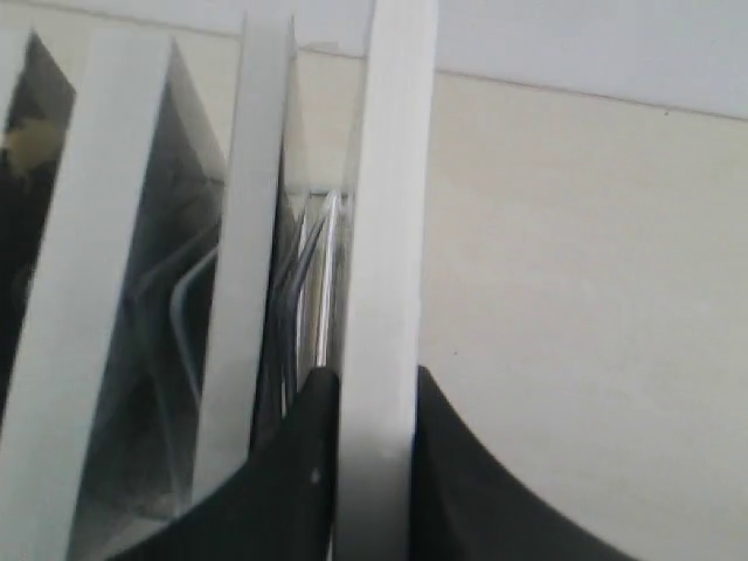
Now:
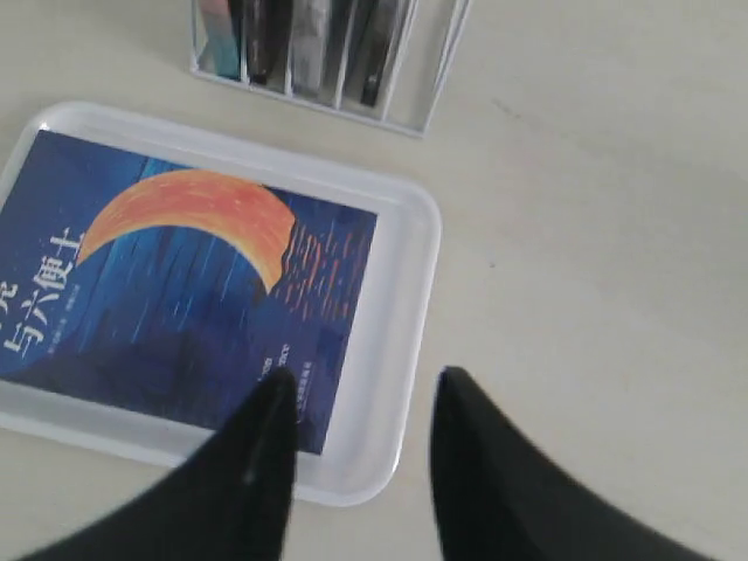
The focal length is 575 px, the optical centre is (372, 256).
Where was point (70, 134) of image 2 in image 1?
out of view
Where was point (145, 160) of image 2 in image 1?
out of view
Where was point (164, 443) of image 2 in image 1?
out of view
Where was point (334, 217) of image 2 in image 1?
out of view
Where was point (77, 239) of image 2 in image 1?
out of view
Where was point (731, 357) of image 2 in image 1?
out of view
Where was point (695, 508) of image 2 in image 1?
out of view
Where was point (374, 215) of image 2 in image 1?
out of view
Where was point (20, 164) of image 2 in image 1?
out of view
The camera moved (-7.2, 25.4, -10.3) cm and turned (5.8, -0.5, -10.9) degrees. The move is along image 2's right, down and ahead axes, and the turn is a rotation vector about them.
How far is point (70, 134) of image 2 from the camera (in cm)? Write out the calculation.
Match in image 1: out of view, so can't triangulate
Depth by eye ≈ 36.2 cm
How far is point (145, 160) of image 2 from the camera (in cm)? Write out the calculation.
Match in image 1: out of view, so can't triangulate
Depth by eye ≈ 35.5 cm
